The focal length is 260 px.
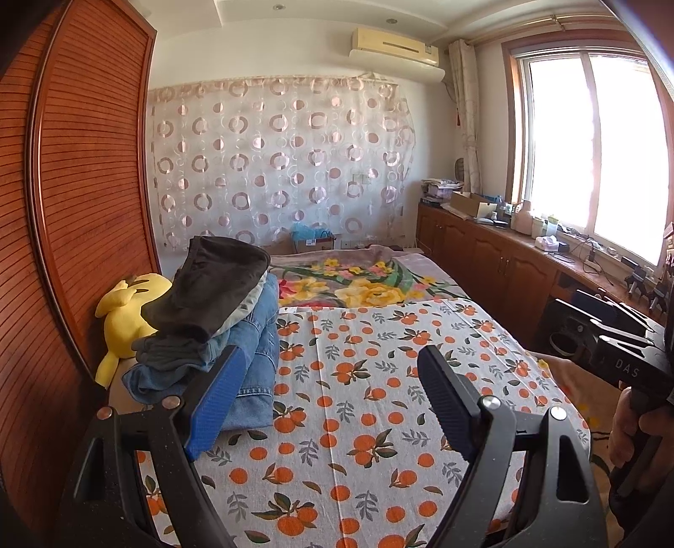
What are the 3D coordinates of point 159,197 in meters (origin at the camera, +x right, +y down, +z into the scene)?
(-1.378, -0.688, 1.696)

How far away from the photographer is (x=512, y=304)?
4.336ft

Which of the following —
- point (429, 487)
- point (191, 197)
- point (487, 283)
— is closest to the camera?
point (429, 487)

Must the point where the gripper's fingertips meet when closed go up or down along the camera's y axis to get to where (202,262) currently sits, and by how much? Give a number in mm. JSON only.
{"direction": "up", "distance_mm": 65}

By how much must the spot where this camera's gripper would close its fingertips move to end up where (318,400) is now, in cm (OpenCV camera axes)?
(-1.6, 11.6, 18.7)

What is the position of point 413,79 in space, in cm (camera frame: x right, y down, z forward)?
(71.7, -178.5, 169.6)

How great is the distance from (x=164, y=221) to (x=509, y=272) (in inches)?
99.12

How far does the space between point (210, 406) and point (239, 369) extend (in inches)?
1.15

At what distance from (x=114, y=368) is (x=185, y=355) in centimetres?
55.8

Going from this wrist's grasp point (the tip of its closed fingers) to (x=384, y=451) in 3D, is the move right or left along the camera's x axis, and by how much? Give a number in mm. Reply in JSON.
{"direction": "right", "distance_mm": 60}

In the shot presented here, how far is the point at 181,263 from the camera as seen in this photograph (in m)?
1.961

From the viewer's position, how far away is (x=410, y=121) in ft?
6.149

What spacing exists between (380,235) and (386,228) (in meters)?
0.085

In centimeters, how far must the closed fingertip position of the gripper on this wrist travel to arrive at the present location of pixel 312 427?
20.1

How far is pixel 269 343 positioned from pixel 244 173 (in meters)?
1.817

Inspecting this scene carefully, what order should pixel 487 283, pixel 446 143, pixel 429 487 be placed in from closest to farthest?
pixel 429 487, pixel 487 283, pixel 446 143

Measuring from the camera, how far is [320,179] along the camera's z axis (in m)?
1.963

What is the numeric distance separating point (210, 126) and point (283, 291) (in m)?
1.506

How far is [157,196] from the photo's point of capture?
5.533ft

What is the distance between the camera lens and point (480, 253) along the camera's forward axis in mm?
1568

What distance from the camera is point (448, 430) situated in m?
0.075

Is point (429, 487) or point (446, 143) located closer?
point (429, 487)

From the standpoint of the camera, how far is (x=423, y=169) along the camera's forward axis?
2.087 m

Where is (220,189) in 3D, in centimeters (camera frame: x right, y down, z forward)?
(-85.2, -72.7, 181.0)

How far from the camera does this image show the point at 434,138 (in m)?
1.984

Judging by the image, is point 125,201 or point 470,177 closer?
point 125,201
